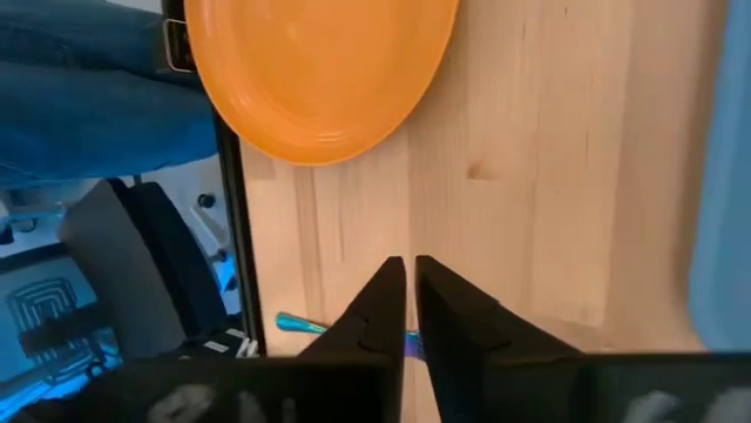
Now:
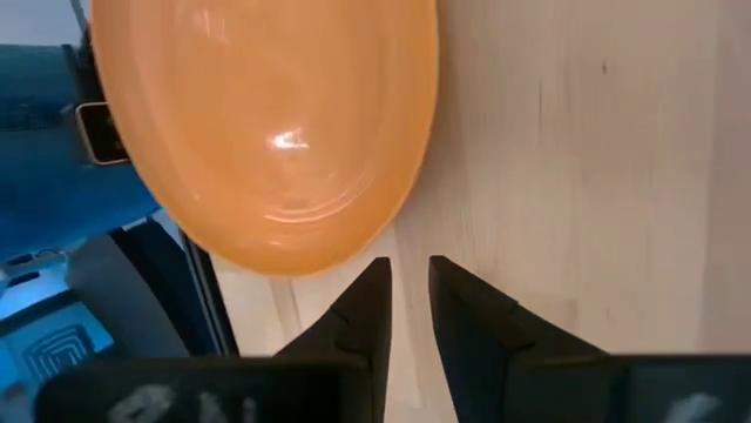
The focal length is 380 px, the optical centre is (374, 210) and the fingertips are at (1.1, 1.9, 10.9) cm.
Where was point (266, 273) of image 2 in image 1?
[293, 160]
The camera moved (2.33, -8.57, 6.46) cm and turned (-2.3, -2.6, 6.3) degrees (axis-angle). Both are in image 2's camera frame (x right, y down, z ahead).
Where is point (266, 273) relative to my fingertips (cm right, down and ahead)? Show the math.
Same point in image 1: (293, 160)
Lens distortion: small
With the camera's turn undone = (293, 160) rotated by (2.3, 2.6, -6.3) degrees = (305, 153)
Parallax in y = 153 - 273 = -120 px
Pixels from centre = 153 - 210 = -57 px
Depth = (focal length * move down - pixels from centre * move ahead) / parallax = (380 * (-8.57) - (-57) * 6.46) / (-120) = (-3256.6 - (-368.22)) / (-120) = -2888.38 / (-120) = 24.1 cm
Right of the camera = (x - centre x) * depth / focal length = (266 - 374) * 24.1 / 380 = -6.8 cm
Down from the camera = (y - centre y) * depth / focal length = (273 - 210) * 24.1 / 380 = 4.0 cm
Offset = (right, down, depth) - fingertips = (-6.8, 4.0, 24.1) - (1.1, 1.9, 10.9) = (-7.9, 2.1, 13.2) cm
Between the fingers? no
